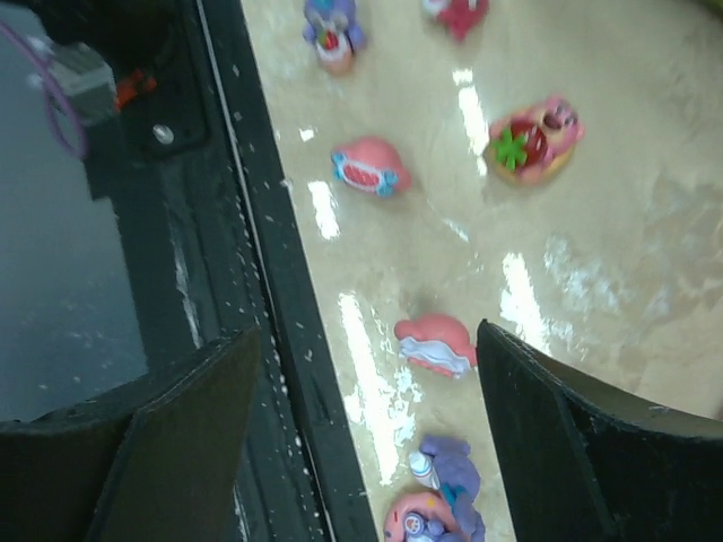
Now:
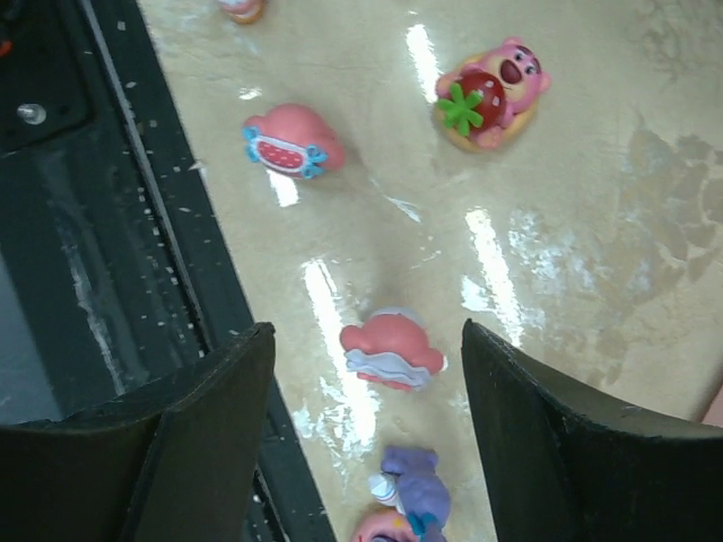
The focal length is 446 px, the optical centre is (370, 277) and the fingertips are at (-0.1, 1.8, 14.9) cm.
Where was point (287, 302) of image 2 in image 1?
[349, 300]
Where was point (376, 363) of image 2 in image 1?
[426, 349]
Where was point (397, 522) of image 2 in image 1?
[429, 502]
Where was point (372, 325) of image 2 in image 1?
[424, 319]
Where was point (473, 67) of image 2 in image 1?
[521, 116]
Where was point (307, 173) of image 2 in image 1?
[381, 191]
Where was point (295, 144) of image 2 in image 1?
[374, 167]
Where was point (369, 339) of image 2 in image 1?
[421, 329]
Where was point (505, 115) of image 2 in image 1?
[546, 155]
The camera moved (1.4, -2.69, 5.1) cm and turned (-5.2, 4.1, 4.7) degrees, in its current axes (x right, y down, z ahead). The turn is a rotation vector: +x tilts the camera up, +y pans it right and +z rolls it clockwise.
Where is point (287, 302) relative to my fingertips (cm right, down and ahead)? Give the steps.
In image 1: (349, 300)
Lens distortion: small
Without the rotation = (349, 300) rotated by (5.2, -4.1, -4.7) degrees = (317, 263)
Shift in y = 263 − 302 = -39 px
Pixels from centre = 263 − 277 = -14 px
Depth = (focal length × move down − pixels from centre × move ahead) ÷ shift = (446 × (-2.69) − (-14) × 5.1) ÷ (-39) = (-1199.74 − (-71.4)) ÷ (-39) = -1128.34 ÷ (-39) = 28.9 cm
Right of the camera = (x − centre x) × depth ÷ focal length = (287 − 370) × 28.9 ÷ 446 = -5.4 cm
Down from the camera = (y − centre y) × depth ÷ focal length = (302 − 277) × 28.9 ÷ 446 = 1.6 cm
From the fingertips = (right, down, depth) − fingertips = (-5.4, 1.6, 28.9) − (-0.1, 1.8, 14.9) = (-5.3, -0.2, 14.0) cm
Between the fingers? no
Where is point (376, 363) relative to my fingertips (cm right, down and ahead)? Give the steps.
In image 1: (426, 349)
Lens distortion: small
Without the rotation = (426, 349) rotated by (5.2, -4.1, -4.7) degrees = (397, 304)
Shift in y = 304 − 363 = -59 px
Pixels from centre = 304 − 277 = 27 px
Depth = (focal length × move down − pixels from centre × move ahead) ÷ shift = (446 × (-2.69) − 27 × 5.1) ÷ (-59) = (-1199.74 − 137.7) ÷ (-59) = -1337.44 ÷ (-59) = 22.7 cm
Right of the camera = (x − centre x) × depth ÷ focal length = (376 − 370) × 22.7 ÷ 446 = 0.3 cm
Down from the camera = (y − centre y) × depth ÷ focal length = (363 − 277) × 22.7 ÷ 446 = 4.4 cm
From the fingertips = (right, down, depth) − fingertips = (0.3, 4.4, 22.7) − (-0.1, 1.8, 14.9) = (0.4, 2.6, 7.8) cm
Between the fingers? no
